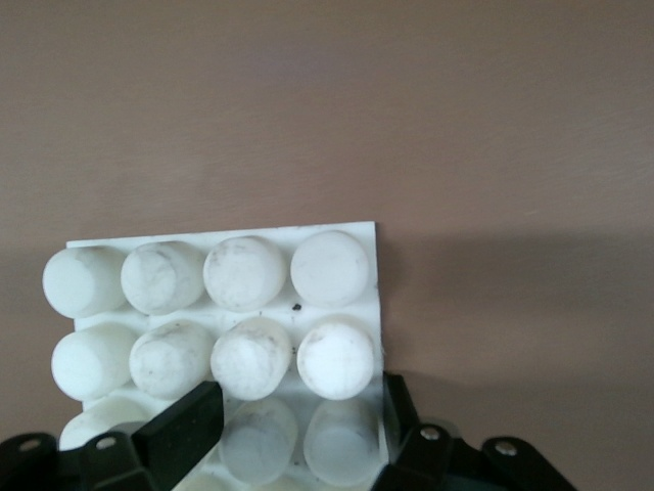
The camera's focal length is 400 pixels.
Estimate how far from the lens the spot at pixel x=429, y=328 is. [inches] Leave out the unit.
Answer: 5.9
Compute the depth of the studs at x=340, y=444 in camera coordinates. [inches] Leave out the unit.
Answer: 5.3
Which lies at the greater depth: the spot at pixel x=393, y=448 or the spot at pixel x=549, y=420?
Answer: spot at pixel x=549, y=420
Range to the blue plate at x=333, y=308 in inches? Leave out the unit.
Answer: Blue plate not found.
